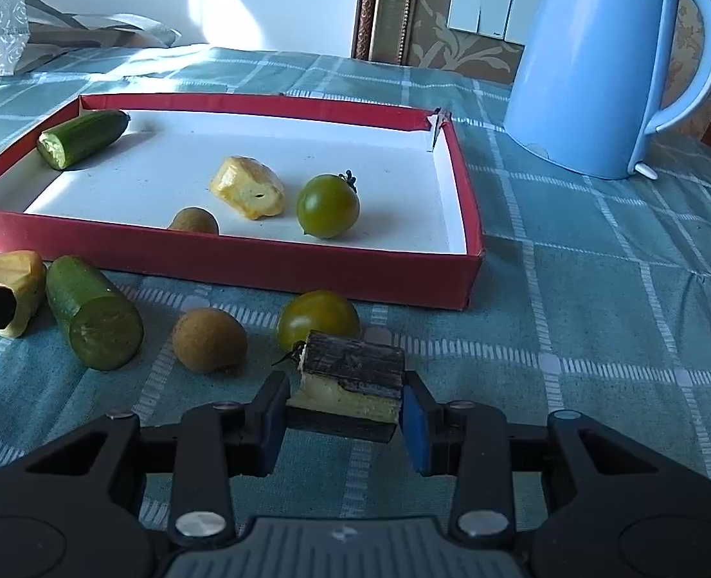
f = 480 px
pixel (200,67) observed depth (cm) = 51.9
pixel (359,237) camera distance (cm) = 28.1
pixel (281,414)-pixel (601,36) closer to camera = pixel (281,414)
viewer distance to pixel (41,26) (cm) = 47.4
farther item, pixel (395,218) vs pixel (182,380) = pixel (395,218)
